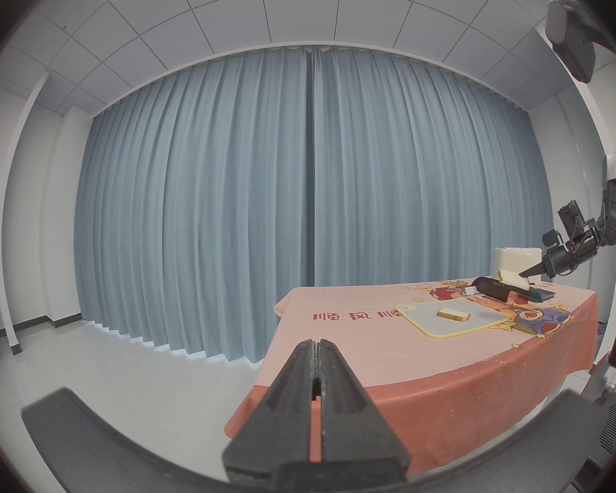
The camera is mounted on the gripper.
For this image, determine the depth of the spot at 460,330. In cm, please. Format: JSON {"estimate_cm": 28.6}
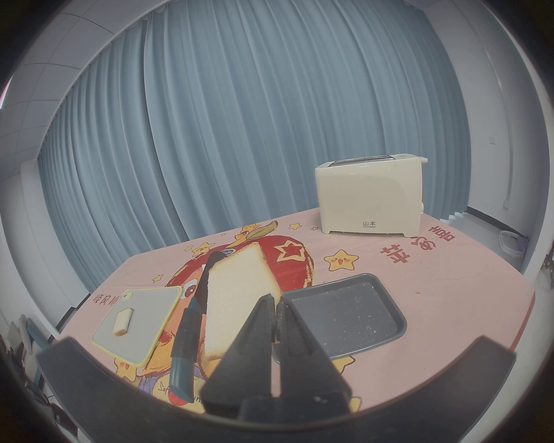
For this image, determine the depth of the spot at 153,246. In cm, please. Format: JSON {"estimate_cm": 110.2}
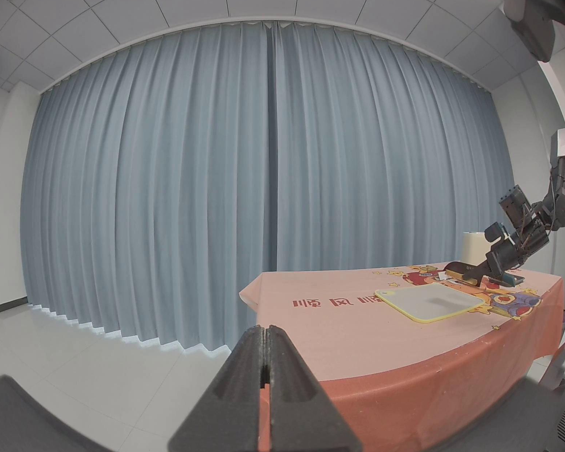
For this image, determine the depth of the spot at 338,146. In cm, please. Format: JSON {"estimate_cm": 125.5}
